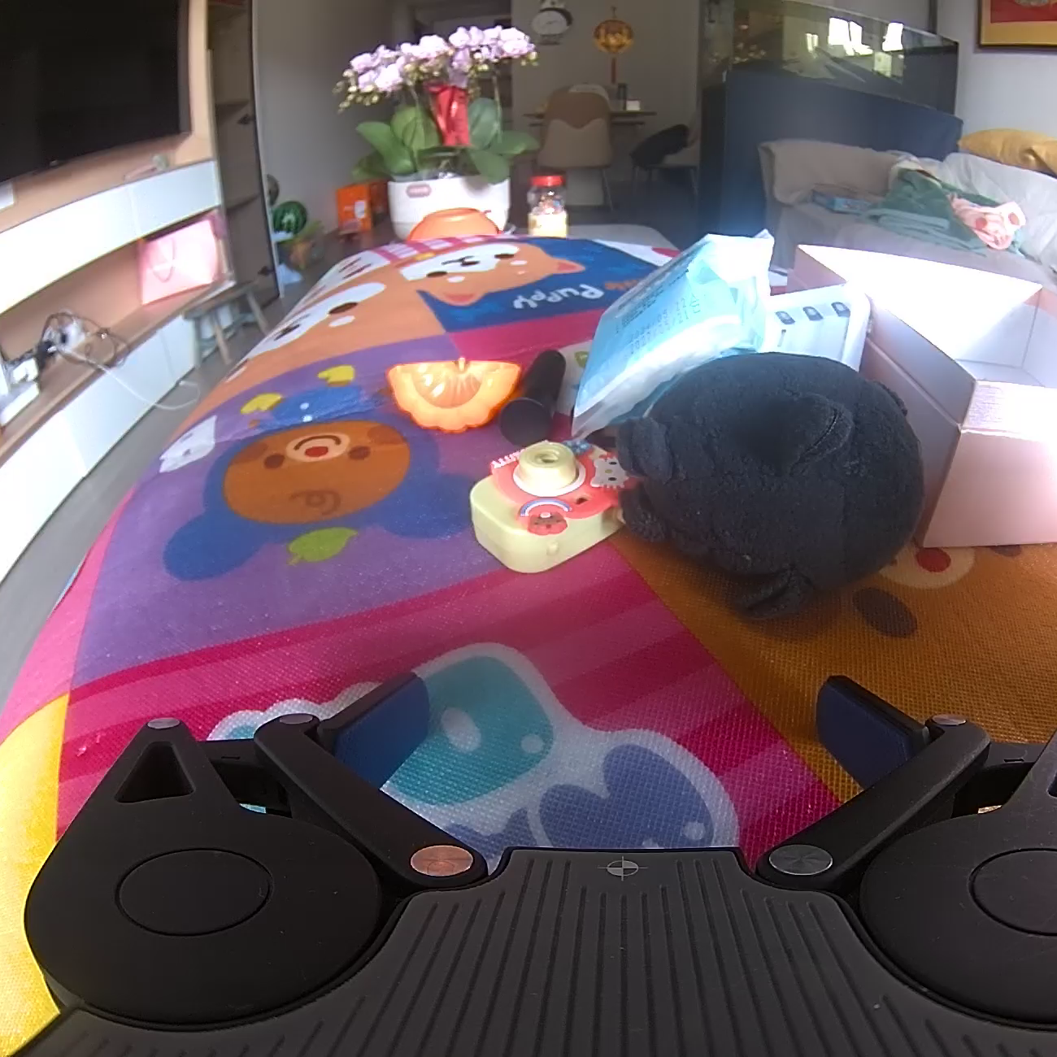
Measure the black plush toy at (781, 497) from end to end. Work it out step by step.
Actual size ≈ 7.2 cm
Endpoints: (713, 361), (827, 589)
Size in pixels = √((827 − 713)² + (589 − 361)²) = 255 px
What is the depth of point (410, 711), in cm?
12.7
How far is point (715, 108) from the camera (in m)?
1.821
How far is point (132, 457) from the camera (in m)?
1.272
